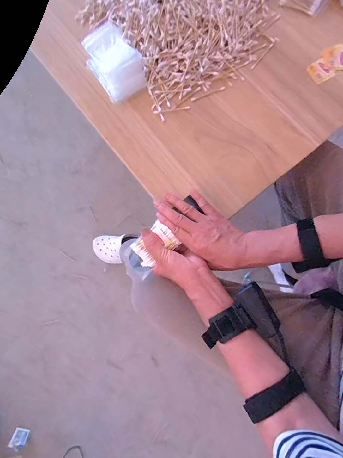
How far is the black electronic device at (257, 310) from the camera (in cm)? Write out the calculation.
Edges: (240, 289), (276, 333)
Actual span ≈ 7.8 cm
Apparent span = √((276 - 240)² + (333 - 289)²) = 57 px
Focal length ≈ 230 px
Depth = focal length × actual span / apparent span = 230 × 7.8 / 57 = 31.5 cm
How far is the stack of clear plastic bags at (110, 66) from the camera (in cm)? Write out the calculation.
Edges: (94, 30), (137, 92)
Actual span ≈ 15.2 cm
Apparent span = √((137 - 94)² + (92 - 30)²) = 75 px
Depth = focal length × actual span / apparent span = 230 × 15.2 / 75 = 46.6 cm
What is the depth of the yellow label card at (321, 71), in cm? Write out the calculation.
Edges: (313, 81), (333, 68)
Actual span ≈ 4.6 cm
Apparent span = √((333 - 313)² + (81 - 68)²) = 24 px
Depth = focal length × actual span / apparent span = 230 × 4.6 / 24 = 44.1 cm
